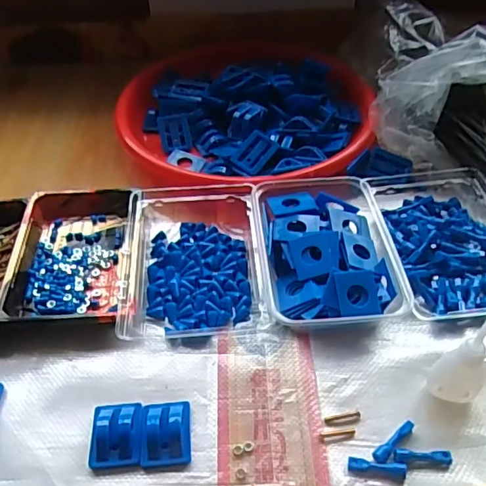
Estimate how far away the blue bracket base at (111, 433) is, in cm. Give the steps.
Edge pixels: (115, 404), (115, 468)
Physical size ≈ 4.5 cm
Size in pixels = 468 − 404 = 64 px
Focal length ≈ 520 px
Distance = focal length × physical size ÷ size in pixels = 520 × 4.5 ÷ 64 = 36.6 cm
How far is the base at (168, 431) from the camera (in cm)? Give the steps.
Edge pixels: (165, 403), (165, 467)
Physical size ≈ 4.5 cm
Size in pixels = 467 − 403 = 64 px
Distance = focal length × physical size ÷ size in pixels = 520 × 4.5 ÷ 64 = 36.6 cm
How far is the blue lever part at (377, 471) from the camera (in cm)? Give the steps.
Edge pixels: (347, 464), (406, 473)
Physical size ≈ 4.0 cm
Size in pixels = √((406 − 347)² + (473 − 464)²) = 60 px
Distance = focal length × physical size ÷ size in pixels = 520 × 4.0 ÷ 60 = 34.7 cm
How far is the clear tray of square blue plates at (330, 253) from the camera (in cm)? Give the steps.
Edge pixels: (320, 178), (340, 325)
Physical size ≈ 13.0 cm
Size in pixels = √((340 − 320)² + (325 − 178)²) = 148 px
Distance = focal length × physical size ÷ size in pixels = 520 × 13.0 ÷ 148 = 45.7 cm
